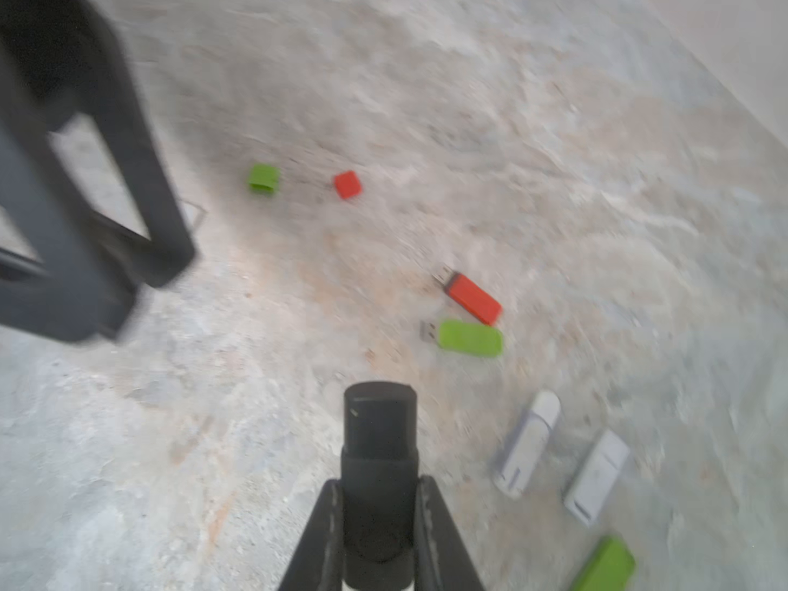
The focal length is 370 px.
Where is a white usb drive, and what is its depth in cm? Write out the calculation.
Position in the image: (599, 472)
Edges: (576, 516), (617, 436)
Apparent size = √((617 - 576)² + (516 - 436)²) = 90 px
Physical size ≈ 5.7 cm
Distance = focal length · physical size / apparent size = 370 · 5.7 / 90 = 23.4 cm
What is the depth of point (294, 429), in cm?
22.3
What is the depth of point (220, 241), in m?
0.253
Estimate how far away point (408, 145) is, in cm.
29.9
